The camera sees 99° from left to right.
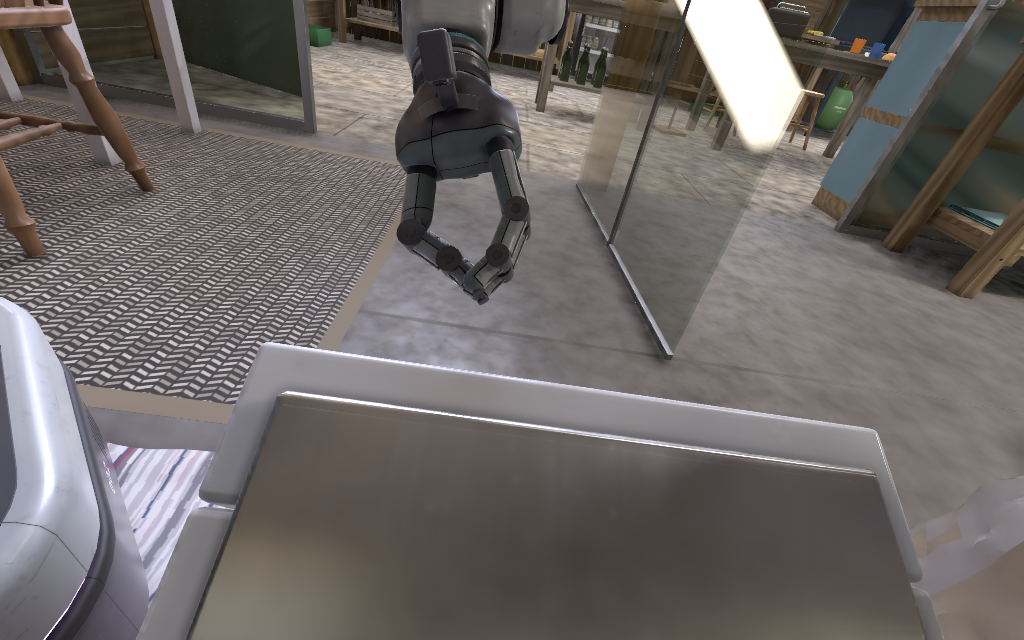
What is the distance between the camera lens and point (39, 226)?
1040 mm

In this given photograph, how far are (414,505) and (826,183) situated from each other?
114.89 inches

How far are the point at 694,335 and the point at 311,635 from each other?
1.112 m

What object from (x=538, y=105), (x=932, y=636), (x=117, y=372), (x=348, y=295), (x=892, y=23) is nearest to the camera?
(x=932, y=636)

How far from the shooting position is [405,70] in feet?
12.474

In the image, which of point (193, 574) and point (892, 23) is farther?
point (892, 23)

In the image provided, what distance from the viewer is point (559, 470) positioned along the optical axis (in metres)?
0.253

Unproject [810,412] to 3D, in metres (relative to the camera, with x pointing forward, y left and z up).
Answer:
(0.974, -0.665, -0.206)

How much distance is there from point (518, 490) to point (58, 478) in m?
0.385

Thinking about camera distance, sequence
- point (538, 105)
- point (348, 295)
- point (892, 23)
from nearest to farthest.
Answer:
point (348, 295) < point (538, 105) < point (892, 23)

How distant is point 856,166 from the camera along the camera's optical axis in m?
2.207

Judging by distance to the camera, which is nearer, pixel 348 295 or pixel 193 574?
pixel 193 574

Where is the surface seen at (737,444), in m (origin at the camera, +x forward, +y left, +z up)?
(0.294, -0.152, -0.084)

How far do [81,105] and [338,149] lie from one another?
783mm

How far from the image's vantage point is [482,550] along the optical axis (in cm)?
22.7

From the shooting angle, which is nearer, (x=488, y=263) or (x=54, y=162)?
(x=488, y=263)

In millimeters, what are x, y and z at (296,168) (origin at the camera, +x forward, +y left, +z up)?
(1600, 789, 555)

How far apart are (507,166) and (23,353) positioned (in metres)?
0.524

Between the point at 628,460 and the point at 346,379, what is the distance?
0.181 meters

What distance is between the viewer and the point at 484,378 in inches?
11.43

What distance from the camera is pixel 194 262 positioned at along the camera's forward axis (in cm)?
103.0

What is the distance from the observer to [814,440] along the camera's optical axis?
0.303 m

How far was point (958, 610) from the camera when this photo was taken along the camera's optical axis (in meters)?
0.366
